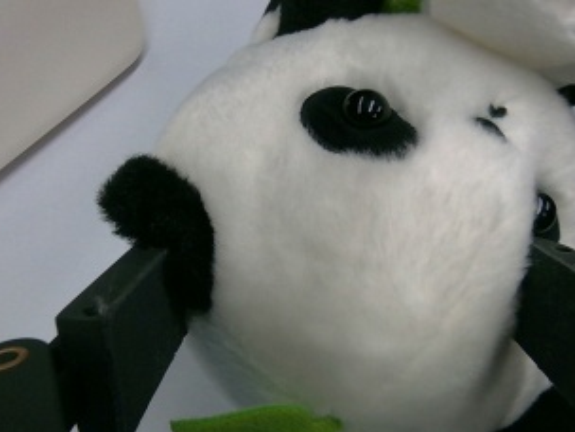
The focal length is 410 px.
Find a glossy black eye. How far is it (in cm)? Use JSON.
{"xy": [352, 124], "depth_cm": 8.1}
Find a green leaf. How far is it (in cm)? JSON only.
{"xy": [273, 431], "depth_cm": 8.5}
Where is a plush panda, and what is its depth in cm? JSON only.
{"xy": [347, 190], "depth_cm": 8.5}
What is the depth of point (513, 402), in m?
0.094
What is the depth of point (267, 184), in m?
0.081
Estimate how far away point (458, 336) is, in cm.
8.1
